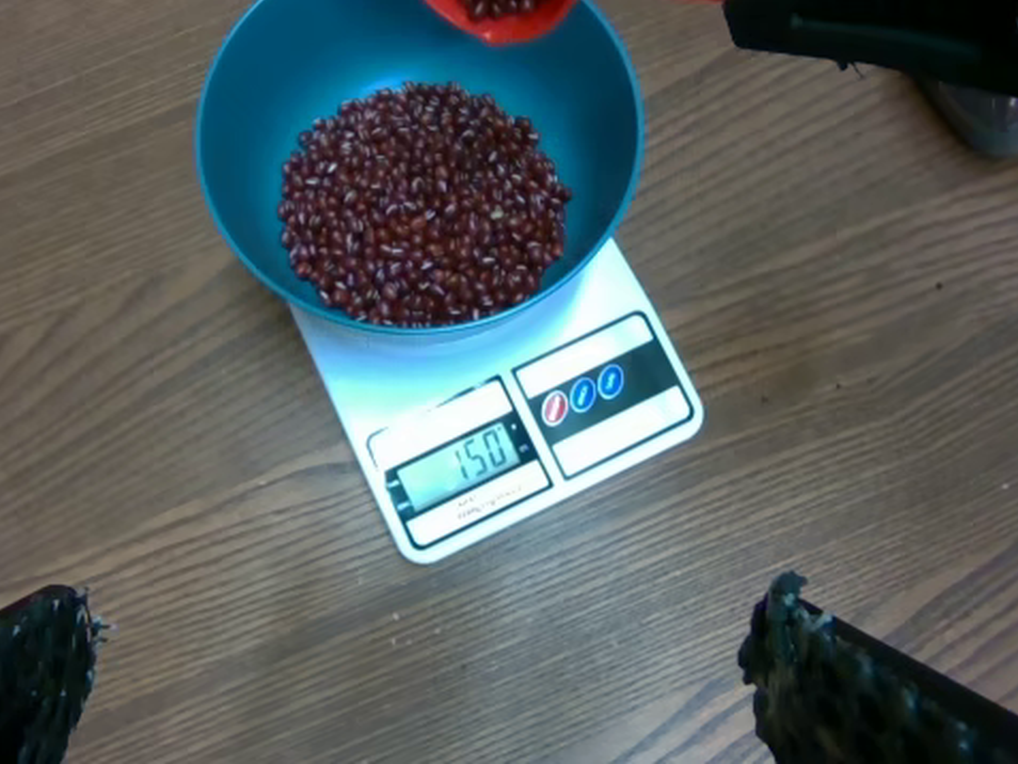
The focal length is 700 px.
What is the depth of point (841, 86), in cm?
37.1
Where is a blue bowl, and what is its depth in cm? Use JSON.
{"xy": [314, 50], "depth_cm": 30.4}
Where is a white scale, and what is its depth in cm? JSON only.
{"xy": [500, 415], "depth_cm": 31.4}
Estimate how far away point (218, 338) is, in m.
0.35
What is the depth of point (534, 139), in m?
0.32
